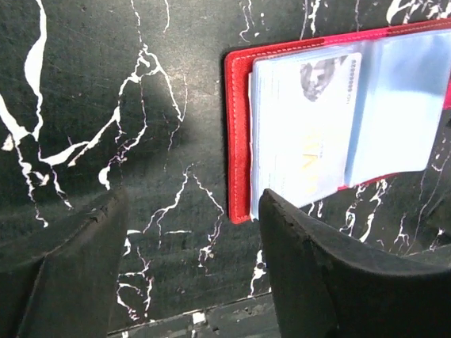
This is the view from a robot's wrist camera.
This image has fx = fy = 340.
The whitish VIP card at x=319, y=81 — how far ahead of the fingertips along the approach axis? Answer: 0.059 meters
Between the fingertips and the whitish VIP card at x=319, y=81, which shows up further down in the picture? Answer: the fingertips
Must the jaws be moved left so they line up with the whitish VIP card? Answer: no
